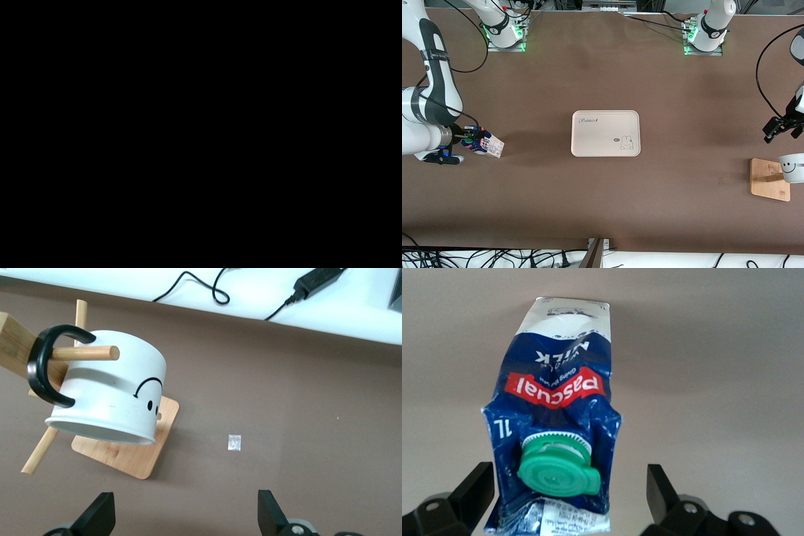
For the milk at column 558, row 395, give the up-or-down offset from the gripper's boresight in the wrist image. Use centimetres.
5.4 cm up
